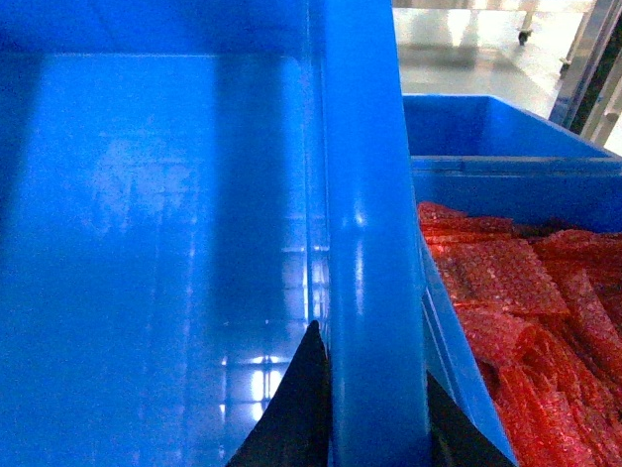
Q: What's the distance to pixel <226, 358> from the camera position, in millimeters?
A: Pixel <226, 358> sits about 217 mm away.
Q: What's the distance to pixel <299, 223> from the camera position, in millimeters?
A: Pixel <299, 223> sits about 244 mm away.
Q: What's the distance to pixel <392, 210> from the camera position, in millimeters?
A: Pixel <392, 210> sits about 74 mm away.
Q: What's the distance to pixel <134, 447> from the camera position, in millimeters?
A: Pixel <134, 447> sits about 197 mm away.
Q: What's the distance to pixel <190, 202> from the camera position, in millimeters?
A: Pixel <190, 202> sits about 249 mm away.
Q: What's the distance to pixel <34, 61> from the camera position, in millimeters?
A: Pixel <34, 61> sits about 280 mm away.
